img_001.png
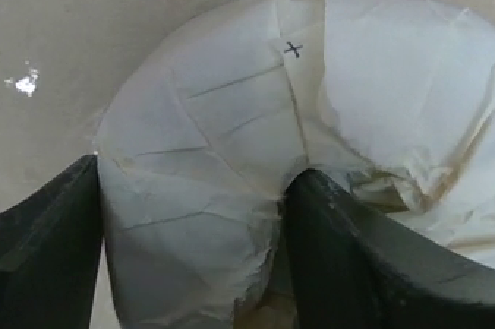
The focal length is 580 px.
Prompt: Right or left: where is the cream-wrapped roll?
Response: Right.

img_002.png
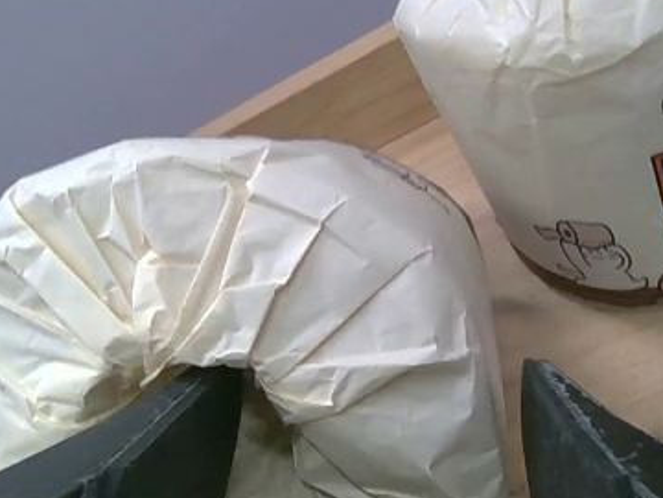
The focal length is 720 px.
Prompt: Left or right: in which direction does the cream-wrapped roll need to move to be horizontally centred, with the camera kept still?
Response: Left.

